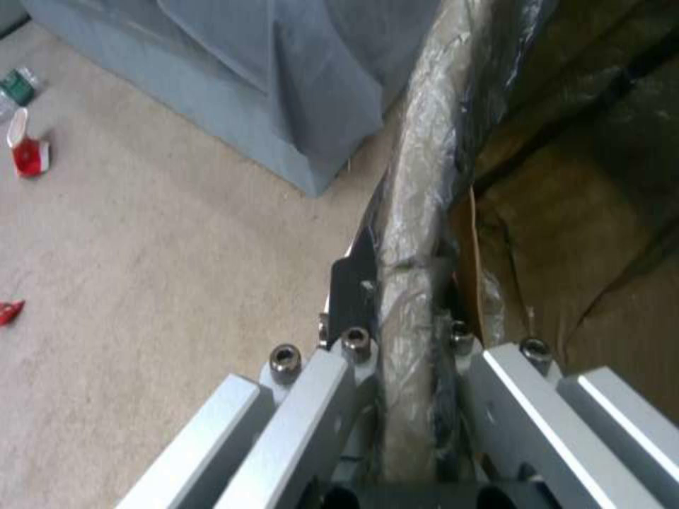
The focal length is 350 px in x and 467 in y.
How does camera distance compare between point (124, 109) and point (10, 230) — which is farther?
point (124, 109)

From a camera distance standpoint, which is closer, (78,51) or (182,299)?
(182,299)

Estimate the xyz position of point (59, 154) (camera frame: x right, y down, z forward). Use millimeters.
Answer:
(-690, -193, 837)

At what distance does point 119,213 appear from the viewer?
2.298 ft

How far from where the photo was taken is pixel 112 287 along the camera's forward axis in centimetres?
61.0

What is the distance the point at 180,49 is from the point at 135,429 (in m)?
0.477

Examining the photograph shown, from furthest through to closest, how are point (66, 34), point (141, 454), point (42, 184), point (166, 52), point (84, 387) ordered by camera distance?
1. point (66, 34)
2. point (42, 184)
3. point (166, 52)
4. point (84, 387)
5. point (141, 454)

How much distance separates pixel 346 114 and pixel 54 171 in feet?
2.521

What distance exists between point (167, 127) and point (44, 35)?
812 mm

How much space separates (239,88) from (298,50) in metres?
0.185

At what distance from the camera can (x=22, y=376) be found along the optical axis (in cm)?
55.0

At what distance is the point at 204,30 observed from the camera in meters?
0.483

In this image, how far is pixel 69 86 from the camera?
0.990 m

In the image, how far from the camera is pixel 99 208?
718mm

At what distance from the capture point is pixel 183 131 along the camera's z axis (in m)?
0.792

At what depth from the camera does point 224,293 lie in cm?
56.4

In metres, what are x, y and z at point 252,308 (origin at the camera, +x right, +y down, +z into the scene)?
(-0.137, 0.058, 0.541)

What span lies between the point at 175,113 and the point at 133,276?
361 millimetres

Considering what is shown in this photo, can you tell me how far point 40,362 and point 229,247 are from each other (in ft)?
1.089

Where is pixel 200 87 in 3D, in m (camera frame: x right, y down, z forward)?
(-0.266, -0.244, 0.650)

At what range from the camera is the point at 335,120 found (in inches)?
18.56

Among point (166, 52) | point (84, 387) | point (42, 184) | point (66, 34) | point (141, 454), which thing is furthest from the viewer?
point (66, 34)

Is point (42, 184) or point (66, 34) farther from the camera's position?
point (66, 34)
